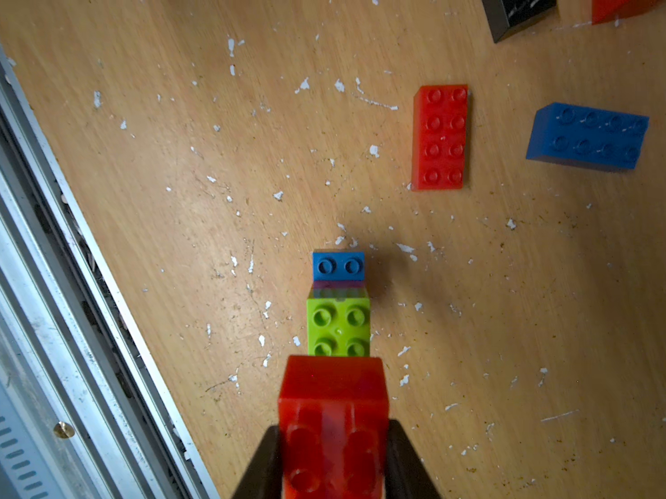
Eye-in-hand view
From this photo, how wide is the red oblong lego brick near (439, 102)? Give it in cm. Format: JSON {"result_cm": 3.4}
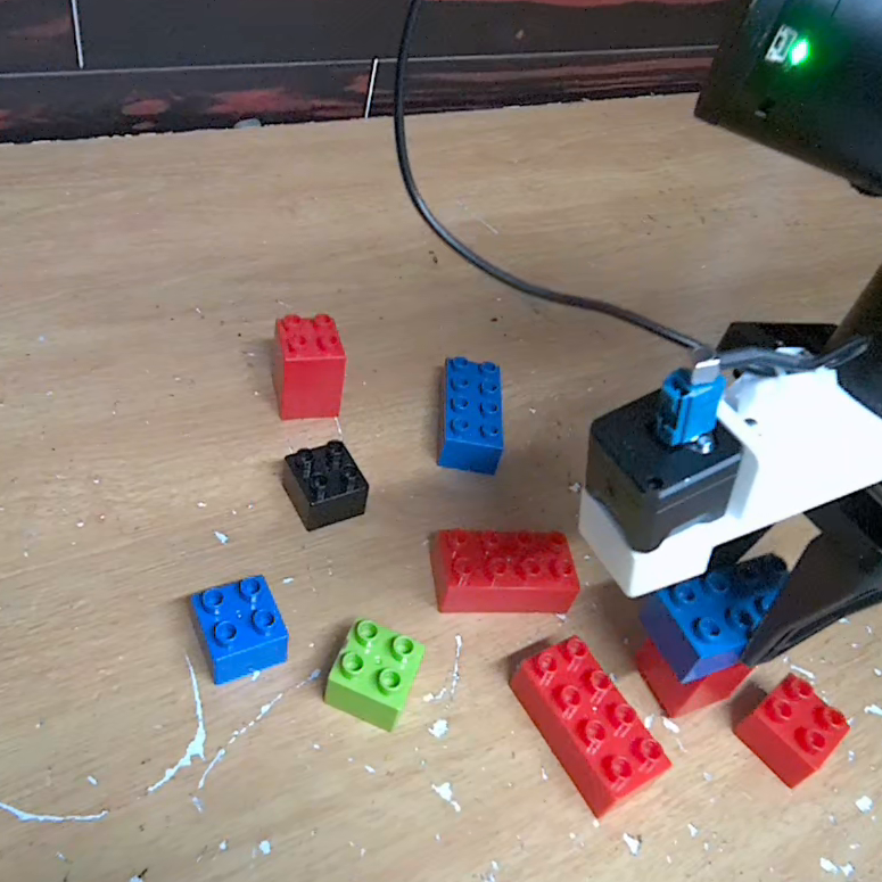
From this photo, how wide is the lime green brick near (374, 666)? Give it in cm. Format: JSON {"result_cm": 3.3}
